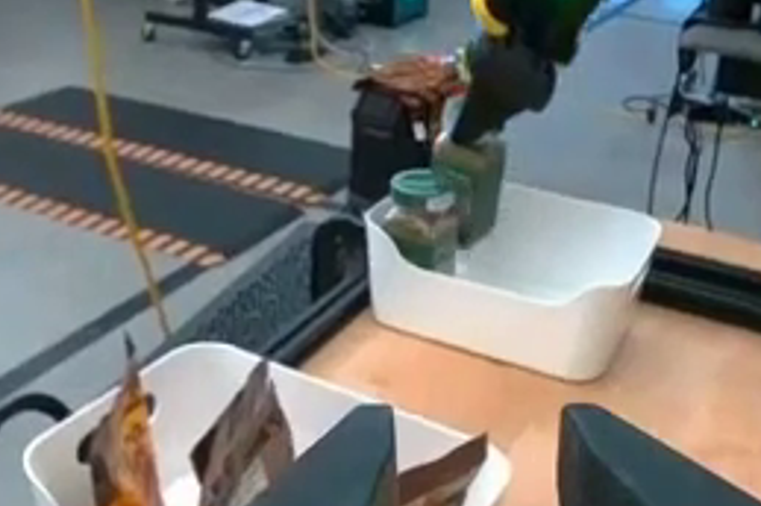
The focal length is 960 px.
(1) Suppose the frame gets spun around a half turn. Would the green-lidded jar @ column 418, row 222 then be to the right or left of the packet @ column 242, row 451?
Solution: left
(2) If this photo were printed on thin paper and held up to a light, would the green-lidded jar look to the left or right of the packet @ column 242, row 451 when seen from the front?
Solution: right
